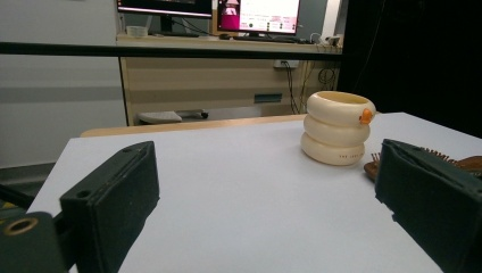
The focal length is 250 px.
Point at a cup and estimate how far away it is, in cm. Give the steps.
Pixel: (342, 110)
Opposite edges: (303, 122), (368, 133)
Span in the image = √((368 - 303)² + (133 - 122)²) = 66 px
Physical span ≈ 9.9 cm
Depth = focal length × physical span / span in the image = 250 × 9.9 / 66 = 37.5 cm
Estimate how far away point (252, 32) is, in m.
1.824
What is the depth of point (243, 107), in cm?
183.0
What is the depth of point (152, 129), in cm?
53.8
